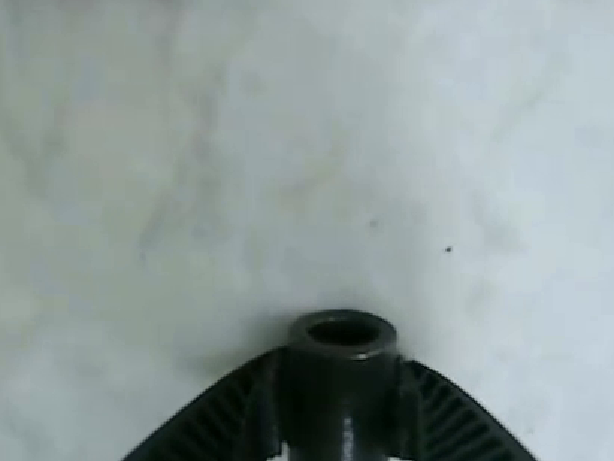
[request] How far is the surface at (592,263) away from the surface at (356,102)?
[reply] 1.9 inches.
[request] What's the depth of the surface at (145,352) in this frame?
[reply] 4.8 inches.
[request] Let me know the depth of the surface at (592,263).
[reply] 4.4 inches.
[request] How far away from the viewer does the surface at (486,403) sit?
[reply] 4.7 inches.
[request] How far off is the surface at (209,206) from whoever took this picture?
[reply] 4.5 inches.
[request] Is distance camera to the surface at (99,436) smaller than 10 inches? Answer yes or no.
[reply] Yes.
[request] How far off is the surface at (312,397) from whoever took this picture?
[reply] 4.3 inches.
[request] please estimate depth for the surface at (356,102)
[reply] 4.3 inches.
